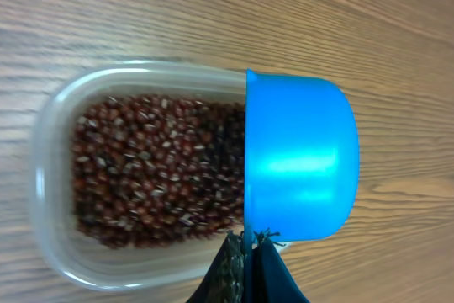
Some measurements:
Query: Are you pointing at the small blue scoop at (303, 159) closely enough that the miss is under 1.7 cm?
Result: No
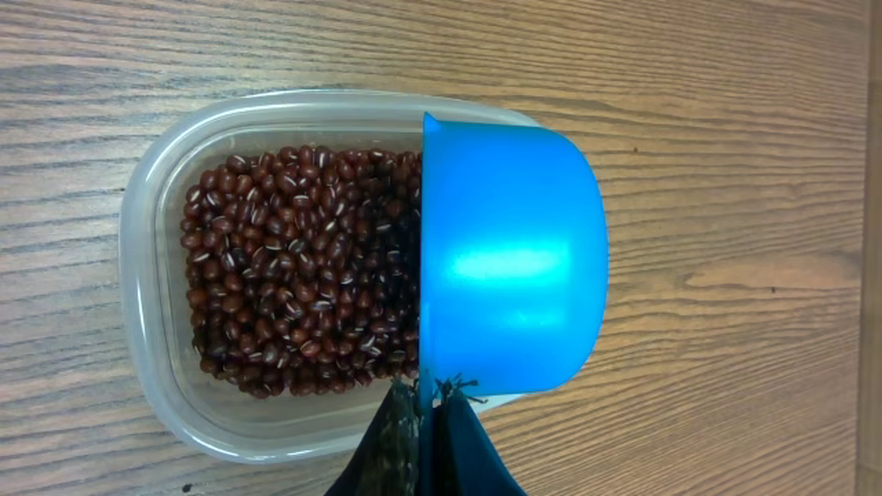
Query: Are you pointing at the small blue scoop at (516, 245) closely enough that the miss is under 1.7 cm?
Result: No
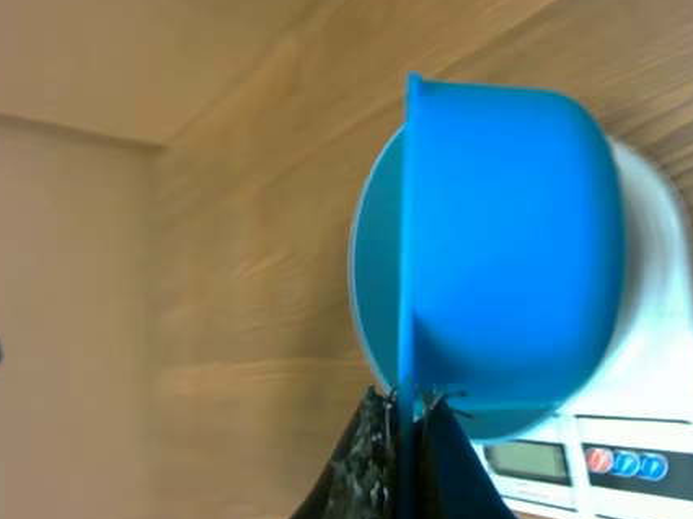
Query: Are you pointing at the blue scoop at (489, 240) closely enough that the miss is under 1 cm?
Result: No
